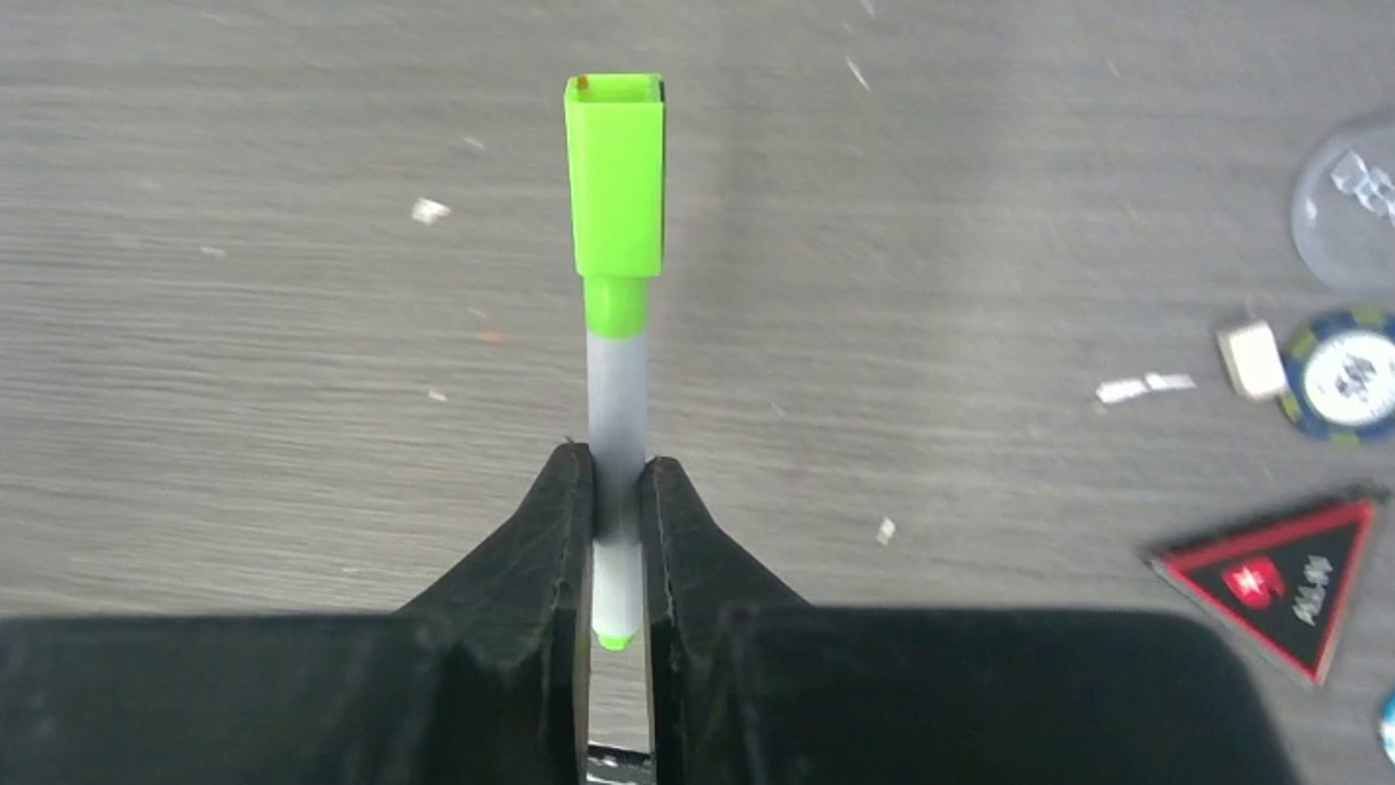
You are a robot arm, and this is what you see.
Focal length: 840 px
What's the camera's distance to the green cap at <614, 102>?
Roughly 4 in.
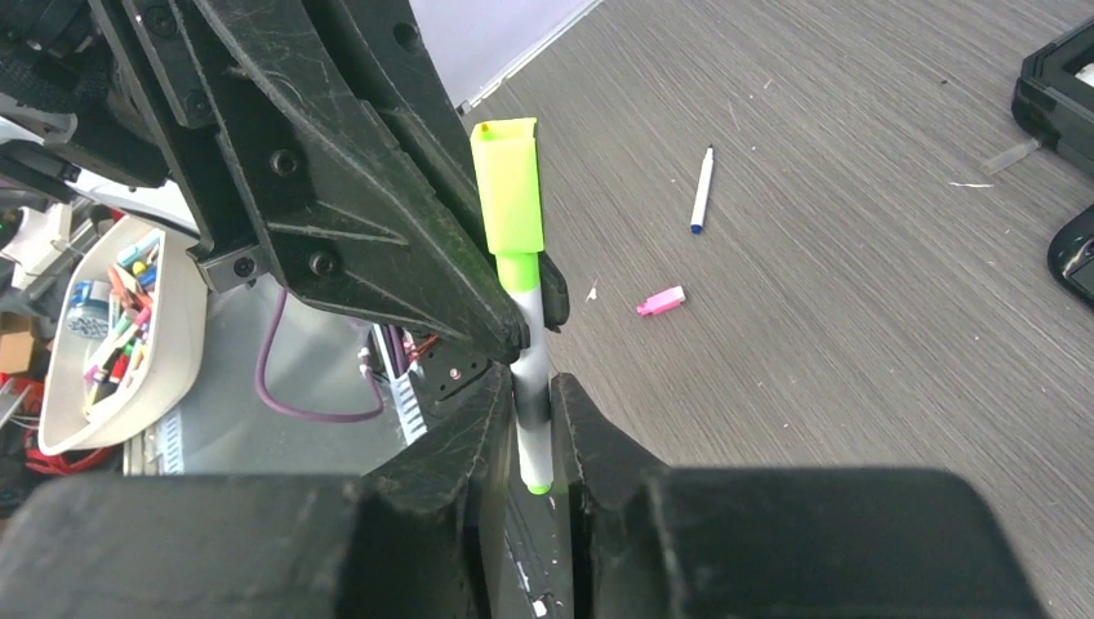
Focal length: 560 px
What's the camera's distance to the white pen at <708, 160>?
Roughly 19 in.
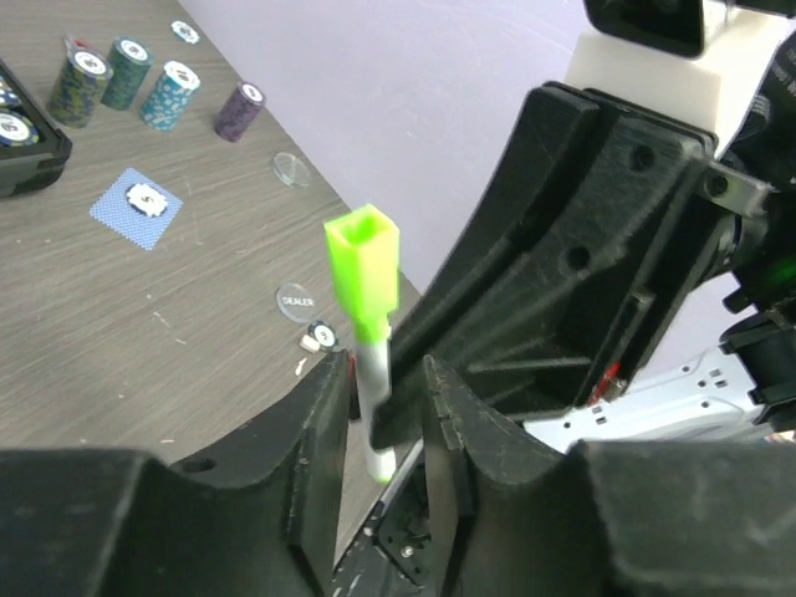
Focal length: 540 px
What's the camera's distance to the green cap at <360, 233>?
Roughly 5 in.
